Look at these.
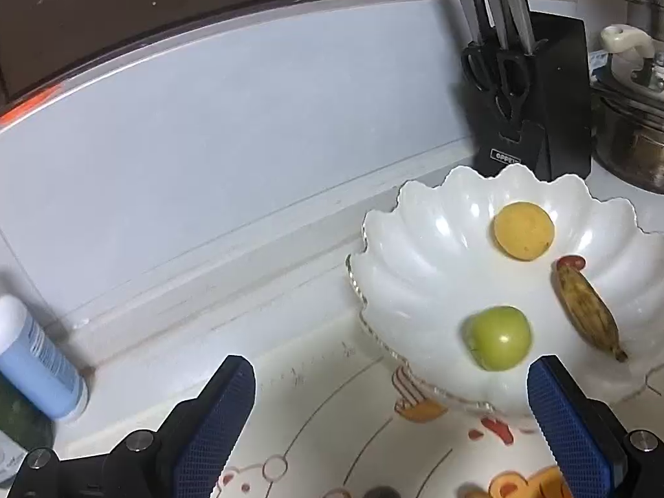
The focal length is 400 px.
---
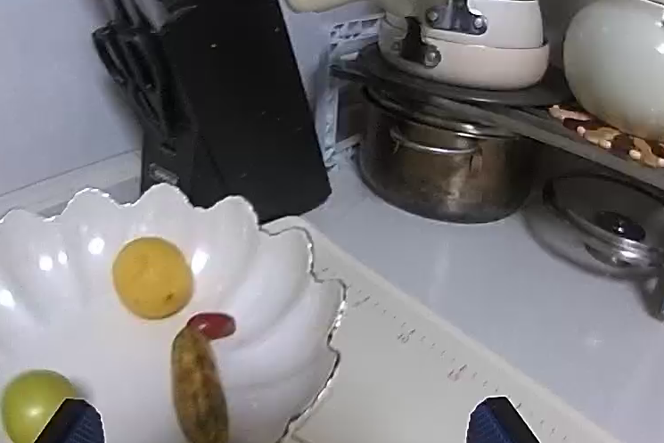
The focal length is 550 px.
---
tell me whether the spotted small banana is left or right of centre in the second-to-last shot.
right
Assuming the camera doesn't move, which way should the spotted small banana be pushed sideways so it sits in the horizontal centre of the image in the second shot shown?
right
